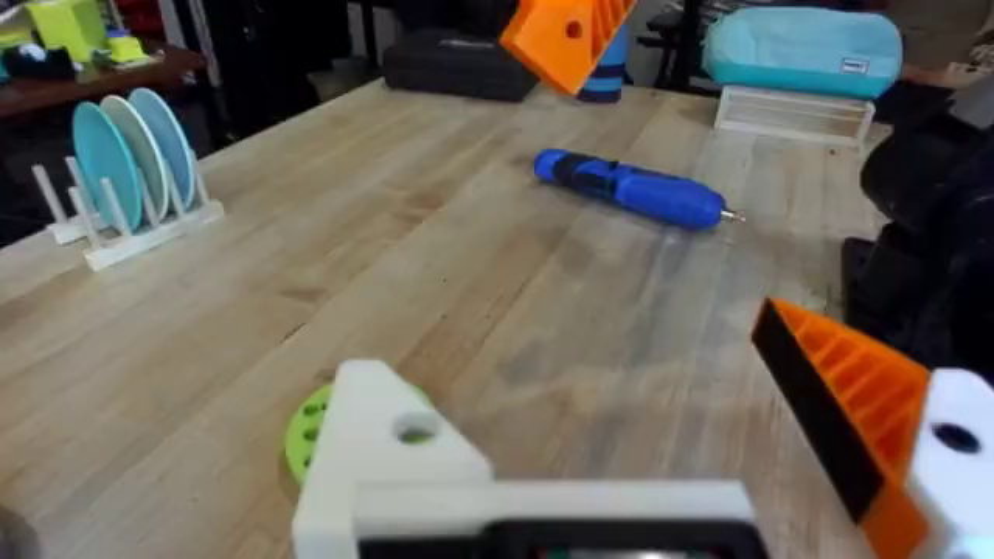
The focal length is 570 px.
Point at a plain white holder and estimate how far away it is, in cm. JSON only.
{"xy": [112, 249], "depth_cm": 49.5}
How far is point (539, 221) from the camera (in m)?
0.571
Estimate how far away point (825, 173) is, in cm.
67.2
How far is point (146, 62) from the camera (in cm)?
133.3
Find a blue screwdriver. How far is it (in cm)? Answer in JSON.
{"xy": [671, 199], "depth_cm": 54.2}
